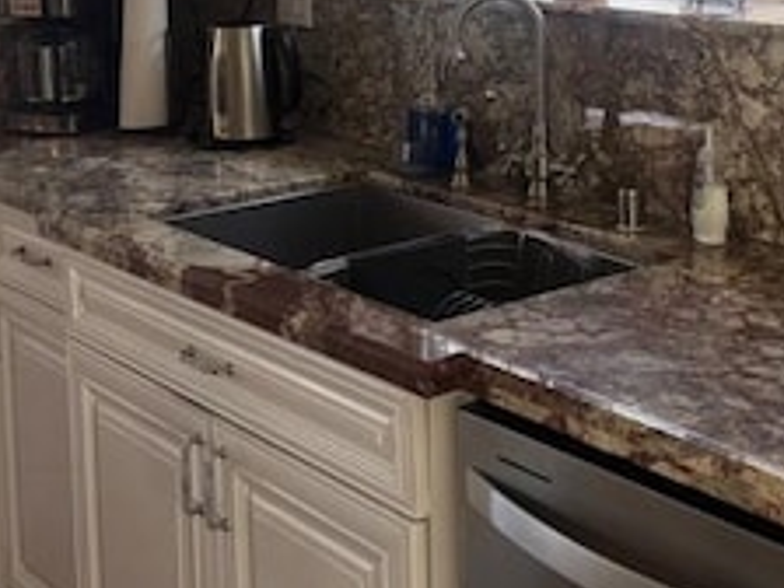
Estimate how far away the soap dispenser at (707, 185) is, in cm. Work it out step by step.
Endpoints: (710, 123), (709, 248)
Actual span ≈ 17.7 cm
Apparent span = √((710 - 709)² + (248 - 123)²) = 125 px
Focal length ≈ 1550 px
Depth = focal length · actual span / apparent span = 1550 · 17.7 / 125 = 219.5 cm
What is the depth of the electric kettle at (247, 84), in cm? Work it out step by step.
Endpoints: (252, 22), (252, 146)
Actual span ≈ 24.1 cm
Apparent span = 146 - 22 = 124 px
Depth = focal length · actual span / apparent span = 1550 · 24.1 / 124 = 301.2 cm
